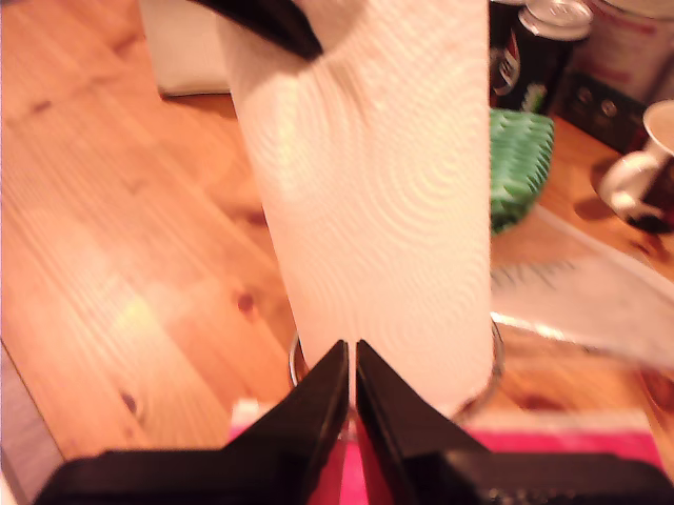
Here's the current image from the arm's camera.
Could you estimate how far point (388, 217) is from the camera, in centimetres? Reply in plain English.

Along the camera's viewing axis, point (388, 217) is 18.3 cm out.

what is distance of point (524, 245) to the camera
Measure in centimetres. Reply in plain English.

Seen from the camera, point (524, 245) lies at a depth of 38.7 cm.

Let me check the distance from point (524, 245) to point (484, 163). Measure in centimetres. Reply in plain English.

The Euclidean distance from point (524, 245) to point (484, 163) measures 21.8 cm.

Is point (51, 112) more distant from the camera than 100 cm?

No

